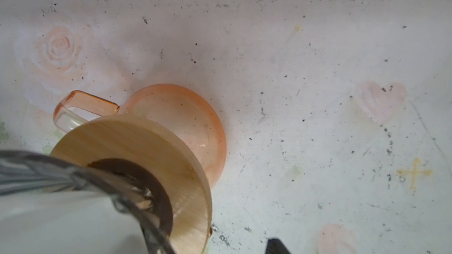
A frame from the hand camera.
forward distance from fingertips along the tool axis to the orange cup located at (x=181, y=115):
13.7 cm
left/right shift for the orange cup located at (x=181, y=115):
Left: 1.7 cm
